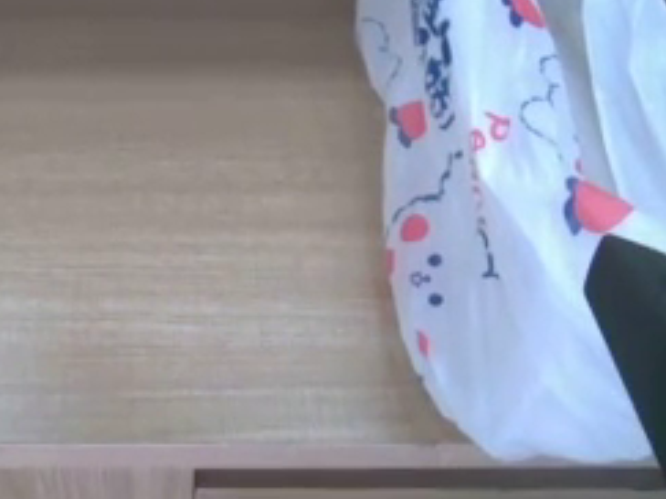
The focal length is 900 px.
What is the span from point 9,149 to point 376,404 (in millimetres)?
235

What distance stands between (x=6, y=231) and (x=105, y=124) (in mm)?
90

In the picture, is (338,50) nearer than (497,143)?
No

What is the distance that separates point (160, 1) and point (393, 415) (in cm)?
30.5

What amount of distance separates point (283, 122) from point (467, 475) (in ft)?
0.699

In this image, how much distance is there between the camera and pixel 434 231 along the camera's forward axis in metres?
0.409

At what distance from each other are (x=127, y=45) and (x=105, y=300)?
185 mm

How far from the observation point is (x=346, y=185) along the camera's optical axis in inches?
19.42

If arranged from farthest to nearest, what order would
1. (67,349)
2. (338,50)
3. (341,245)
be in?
(338,50) > (341,245) > (67,349)

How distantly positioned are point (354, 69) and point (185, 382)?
23.6 centimetres

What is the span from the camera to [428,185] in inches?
16.65

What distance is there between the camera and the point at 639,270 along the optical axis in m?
0.129

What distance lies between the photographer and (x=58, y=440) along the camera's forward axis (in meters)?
0.371

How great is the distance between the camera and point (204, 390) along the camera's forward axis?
40.1cm

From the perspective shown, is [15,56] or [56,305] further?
[15,56]

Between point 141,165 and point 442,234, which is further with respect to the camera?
point 141,165

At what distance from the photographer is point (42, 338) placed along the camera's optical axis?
15.78 inches

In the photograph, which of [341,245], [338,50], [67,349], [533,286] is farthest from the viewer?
[338,50]

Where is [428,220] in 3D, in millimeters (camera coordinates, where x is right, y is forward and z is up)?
(40, 416, 12)

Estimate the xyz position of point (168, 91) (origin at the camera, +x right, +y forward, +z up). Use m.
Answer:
(-0.095, 0.516, 0.090)

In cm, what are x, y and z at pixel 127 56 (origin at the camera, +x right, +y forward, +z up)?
(-12.1, 52.9, 11.4)

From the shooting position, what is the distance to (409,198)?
439 mm

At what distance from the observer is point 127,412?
0.386 m
